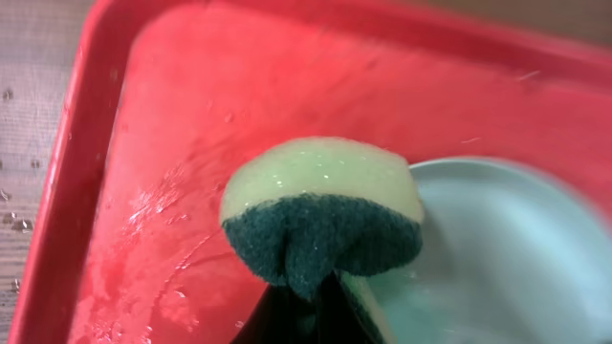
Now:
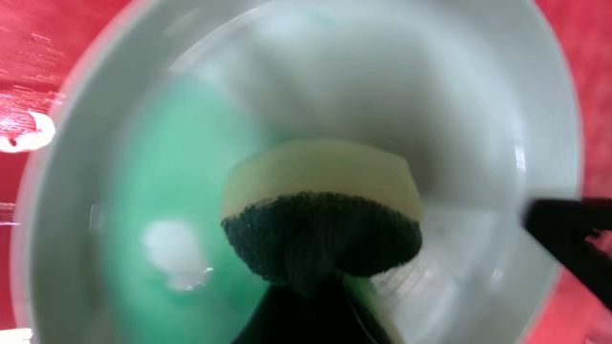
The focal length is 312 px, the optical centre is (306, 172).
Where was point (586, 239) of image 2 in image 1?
out of view
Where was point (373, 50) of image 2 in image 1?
[451, 228]
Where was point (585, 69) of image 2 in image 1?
out of view
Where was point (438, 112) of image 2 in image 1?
[504, 267]
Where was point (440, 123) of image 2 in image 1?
[507, 275]
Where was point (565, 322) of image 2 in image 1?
out of view
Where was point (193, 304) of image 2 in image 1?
out of view
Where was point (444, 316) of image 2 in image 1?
out of view
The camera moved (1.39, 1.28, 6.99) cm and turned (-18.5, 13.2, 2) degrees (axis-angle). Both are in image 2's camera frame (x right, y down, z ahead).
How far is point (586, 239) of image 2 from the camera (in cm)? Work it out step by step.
Same point in image 1: out of view, so can't triangulate
Depth by eye ≈ 12.4 cm
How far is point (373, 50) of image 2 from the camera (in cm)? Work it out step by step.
Same point in image 1: (451, 228)
Lens distortion: small
Without the rotation = (451, 228) rotated by (18.5, -13.2, -2) degrees = (370, 122)
Disparity in y = 122 - 50 = 72 px
Pixels from centre = 122 - 172 = -50 px
Depth = (focal length * move down - pixels from centre * move ahead) / disparity = (312 * 1.28 - (-50) * 6.99) / 72 = (399.36 - (-349.5)) / 72 = 748.86 / 72 = 10.4 cm
